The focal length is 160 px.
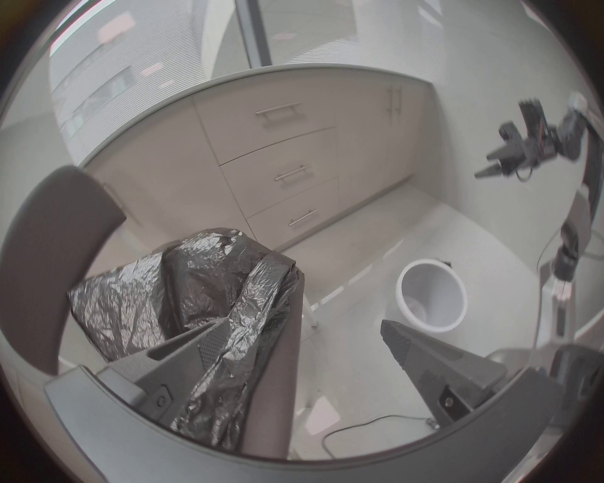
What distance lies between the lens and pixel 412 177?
1.053 metres

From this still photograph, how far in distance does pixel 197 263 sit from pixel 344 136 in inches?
27.01

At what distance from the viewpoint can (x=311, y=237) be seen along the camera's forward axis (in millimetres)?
952

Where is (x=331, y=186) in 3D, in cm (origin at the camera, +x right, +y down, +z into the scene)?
(14.1, -25.7, 71.9)

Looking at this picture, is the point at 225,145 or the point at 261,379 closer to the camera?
the point at 261,379

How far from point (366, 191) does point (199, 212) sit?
0.831m

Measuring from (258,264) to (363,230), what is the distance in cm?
83.4

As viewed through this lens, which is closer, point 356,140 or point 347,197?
point 356,140

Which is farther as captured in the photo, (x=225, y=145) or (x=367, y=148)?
(x=367, y=148)

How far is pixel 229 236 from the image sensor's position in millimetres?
191

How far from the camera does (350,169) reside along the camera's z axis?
2.333 ft

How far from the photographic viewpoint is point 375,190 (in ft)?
2.981

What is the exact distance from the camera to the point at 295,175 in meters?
0.595

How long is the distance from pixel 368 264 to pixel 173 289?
77.3 centimetres

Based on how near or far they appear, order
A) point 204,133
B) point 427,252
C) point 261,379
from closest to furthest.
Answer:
point 261,379
point 204,133
point 427,252

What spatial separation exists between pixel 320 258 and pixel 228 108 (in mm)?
734

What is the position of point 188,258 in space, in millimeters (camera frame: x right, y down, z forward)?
(-139, 20, 175)

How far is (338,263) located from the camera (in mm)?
801

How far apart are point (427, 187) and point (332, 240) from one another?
86.2 cm

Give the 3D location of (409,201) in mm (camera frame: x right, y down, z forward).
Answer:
(778, -295, 1014)

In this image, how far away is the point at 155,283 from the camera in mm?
155

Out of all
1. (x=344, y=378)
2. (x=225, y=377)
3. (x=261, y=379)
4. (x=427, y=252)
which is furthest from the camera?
(x=427, y=252)

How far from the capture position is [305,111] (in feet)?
1.478
